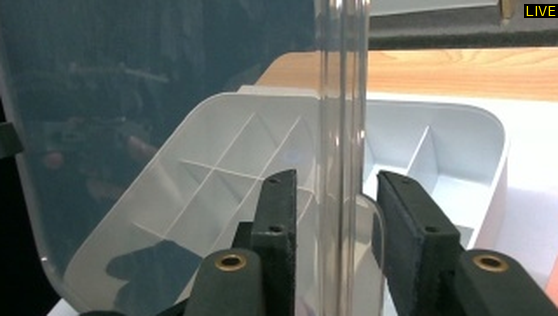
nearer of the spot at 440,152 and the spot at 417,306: The spot at 417,306.
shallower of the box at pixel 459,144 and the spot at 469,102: The box at pixel 459,144.
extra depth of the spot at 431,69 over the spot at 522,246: 182 millimetres.
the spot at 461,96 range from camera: 372 millimetres.
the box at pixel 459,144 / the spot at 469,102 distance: 122 millimetres.
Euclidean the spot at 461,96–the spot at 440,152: 124 millimetres.
